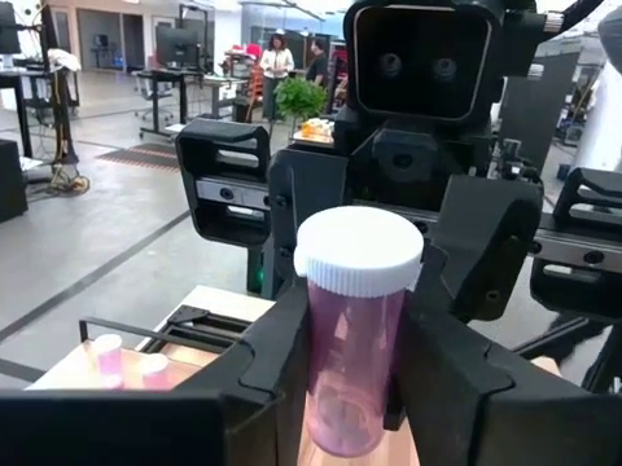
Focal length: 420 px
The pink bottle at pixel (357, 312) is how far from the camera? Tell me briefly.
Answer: 88 mm from the camera.
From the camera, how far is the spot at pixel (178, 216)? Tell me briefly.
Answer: 3456 mm.
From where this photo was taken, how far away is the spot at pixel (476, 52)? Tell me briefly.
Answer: Its depth is about 159 mm.
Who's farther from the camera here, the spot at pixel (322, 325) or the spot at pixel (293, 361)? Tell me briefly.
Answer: The spot at pixel (322, 325).
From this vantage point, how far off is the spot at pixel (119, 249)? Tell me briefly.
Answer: It's about 2854 mm away.
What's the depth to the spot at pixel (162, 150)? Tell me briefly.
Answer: Close to 5213 mm.
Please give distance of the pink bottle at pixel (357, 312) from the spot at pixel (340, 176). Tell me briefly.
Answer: Just about 93 mm.
